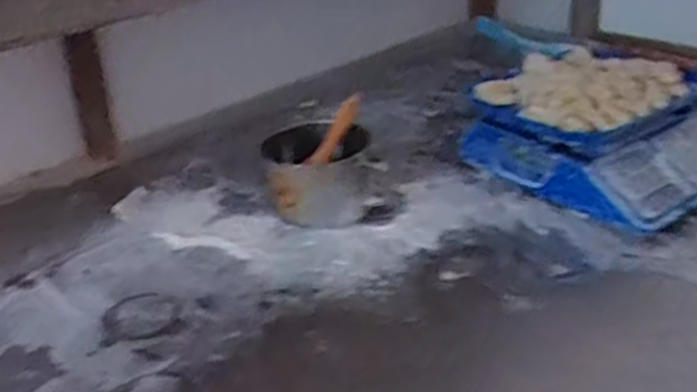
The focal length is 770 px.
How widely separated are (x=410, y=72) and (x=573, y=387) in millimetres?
593

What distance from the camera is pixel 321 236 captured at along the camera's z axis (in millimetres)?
912

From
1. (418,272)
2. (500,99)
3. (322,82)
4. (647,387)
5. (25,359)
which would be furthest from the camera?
(322,82)

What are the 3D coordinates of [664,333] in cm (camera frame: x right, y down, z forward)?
(30.8, 13.4, 74.8)

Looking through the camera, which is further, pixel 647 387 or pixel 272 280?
pixel 272 280

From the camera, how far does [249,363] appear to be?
73.1 centimetres

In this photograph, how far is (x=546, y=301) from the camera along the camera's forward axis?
0.80m

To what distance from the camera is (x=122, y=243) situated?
928 millimetres

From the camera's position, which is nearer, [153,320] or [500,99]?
[153,320]

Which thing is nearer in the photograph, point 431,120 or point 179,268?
point 179,268

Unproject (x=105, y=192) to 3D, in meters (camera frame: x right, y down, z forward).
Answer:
(-0.328, -0.005, 1.042)

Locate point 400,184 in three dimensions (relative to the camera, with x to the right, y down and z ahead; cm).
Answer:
(7.0, -1.6, 104.2)

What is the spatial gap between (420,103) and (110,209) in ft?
1.53

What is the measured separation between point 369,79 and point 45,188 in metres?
0.50

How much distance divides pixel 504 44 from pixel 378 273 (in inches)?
16.50

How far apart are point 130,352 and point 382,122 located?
598 millimetres

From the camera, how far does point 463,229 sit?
2.978ft

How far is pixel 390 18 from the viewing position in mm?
1208

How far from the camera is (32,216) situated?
1004 mm

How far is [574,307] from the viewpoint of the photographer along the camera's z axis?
0.79 metres

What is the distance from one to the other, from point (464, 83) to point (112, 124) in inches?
21.03

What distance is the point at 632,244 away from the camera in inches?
33.33

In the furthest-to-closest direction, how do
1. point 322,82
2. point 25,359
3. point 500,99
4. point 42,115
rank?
point 322,82 → point 42,115 → point 500,99 → point 25,359
